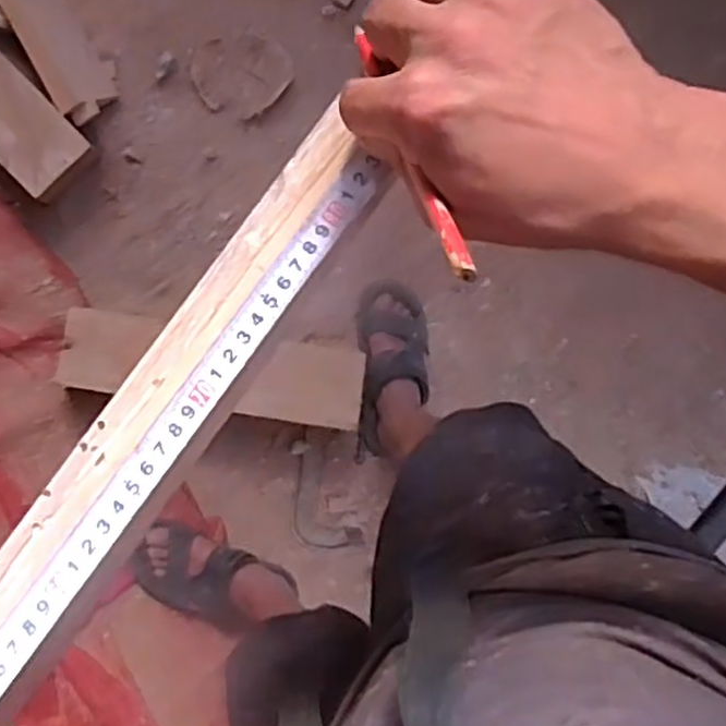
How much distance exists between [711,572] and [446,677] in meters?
0.217

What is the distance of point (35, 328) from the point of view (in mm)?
1200

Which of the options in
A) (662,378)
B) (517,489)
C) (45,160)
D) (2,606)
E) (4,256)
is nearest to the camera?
(2,606)

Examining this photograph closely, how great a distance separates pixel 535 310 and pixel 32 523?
1.126m

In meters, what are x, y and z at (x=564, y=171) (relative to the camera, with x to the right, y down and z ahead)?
(0.065, -0.065, 0.265)

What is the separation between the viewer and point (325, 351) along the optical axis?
4.030 feet

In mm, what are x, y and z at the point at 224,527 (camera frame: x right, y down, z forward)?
(-231, 251, 1293)

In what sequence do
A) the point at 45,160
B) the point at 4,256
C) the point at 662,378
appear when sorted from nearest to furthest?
the point at 45,160, the point at 4,256, the point at 662,378

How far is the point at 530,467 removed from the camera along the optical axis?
0.721m

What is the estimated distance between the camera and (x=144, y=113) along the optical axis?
47.41 inches

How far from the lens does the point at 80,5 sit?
1155mm

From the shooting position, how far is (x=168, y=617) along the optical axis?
4.193 feet

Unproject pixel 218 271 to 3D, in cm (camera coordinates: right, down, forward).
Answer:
(-6.6, -4.2, 34.7)

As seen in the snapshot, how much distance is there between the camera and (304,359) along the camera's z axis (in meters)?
1.216

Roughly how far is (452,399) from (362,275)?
26.0cm

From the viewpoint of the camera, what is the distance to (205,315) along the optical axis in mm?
344

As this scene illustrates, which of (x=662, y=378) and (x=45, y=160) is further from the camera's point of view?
(x=662, y=378)

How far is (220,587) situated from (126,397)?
0.976 meters

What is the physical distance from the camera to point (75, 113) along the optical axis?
1129 mm

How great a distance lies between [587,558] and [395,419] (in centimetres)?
70.1

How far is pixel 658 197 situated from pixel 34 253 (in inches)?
44.06

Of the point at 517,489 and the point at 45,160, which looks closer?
the point at 517,489
